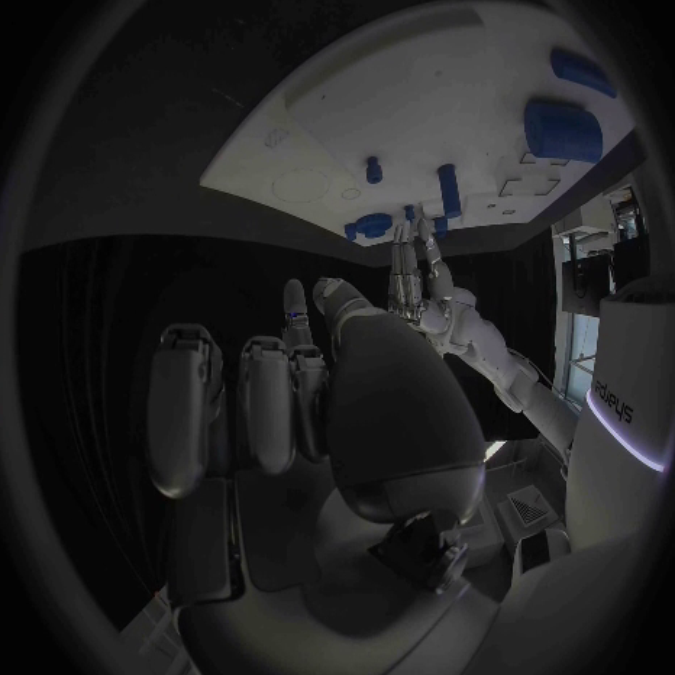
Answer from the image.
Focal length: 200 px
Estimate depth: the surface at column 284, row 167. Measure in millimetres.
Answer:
145 mm
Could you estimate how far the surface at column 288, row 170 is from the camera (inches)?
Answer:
5.9 in
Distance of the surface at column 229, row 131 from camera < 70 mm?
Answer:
No
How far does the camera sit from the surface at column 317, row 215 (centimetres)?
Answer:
25.4 cm
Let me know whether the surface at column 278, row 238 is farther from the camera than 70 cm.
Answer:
No
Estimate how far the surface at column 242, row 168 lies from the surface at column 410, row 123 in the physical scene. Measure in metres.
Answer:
0.136 m
